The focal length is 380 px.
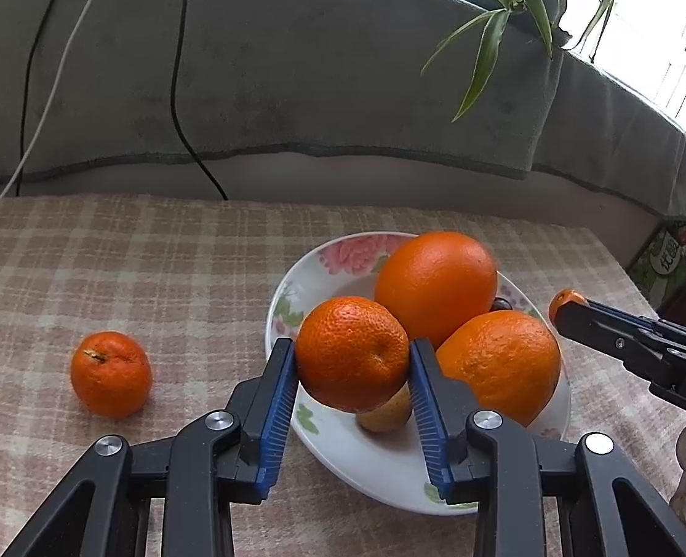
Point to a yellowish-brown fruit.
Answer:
(385, 411)

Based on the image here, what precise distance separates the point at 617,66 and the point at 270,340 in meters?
1.733

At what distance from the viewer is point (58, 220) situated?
223 mm

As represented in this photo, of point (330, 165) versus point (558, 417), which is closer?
point (558, 417)

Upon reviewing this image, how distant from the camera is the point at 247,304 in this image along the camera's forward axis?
225mm

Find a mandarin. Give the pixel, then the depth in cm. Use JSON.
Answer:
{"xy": [351, 353], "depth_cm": 10.3}

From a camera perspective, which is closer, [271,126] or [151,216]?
[151,216]

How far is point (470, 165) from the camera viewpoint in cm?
33.1

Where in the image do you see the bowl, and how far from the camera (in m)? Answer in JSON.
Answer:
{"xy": [360, 463], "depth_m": 0.148}

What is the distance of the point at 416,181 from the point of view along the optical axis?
355 mm

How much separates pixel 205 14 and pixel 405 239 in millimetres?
217

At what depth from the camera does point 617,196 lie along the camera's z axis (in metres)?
0.466

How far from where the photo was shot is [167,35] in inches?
8.31

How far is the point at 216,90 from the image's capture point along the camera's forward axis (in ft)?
0.831

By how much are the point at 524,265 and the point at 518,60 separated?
19.3cm

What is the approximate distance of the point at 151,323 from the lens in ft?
0.647

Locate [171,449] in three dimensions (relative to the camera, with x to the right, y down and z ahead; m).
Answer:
(-0.037, 0.037, 0.069)

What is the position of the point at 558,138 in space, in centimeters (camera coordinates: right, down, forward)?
(24.5, -15.6, 35.8)

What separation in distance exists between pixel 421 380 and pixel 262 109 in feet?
0.842

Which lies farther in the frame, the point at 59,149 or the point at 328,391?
the point at 59,149
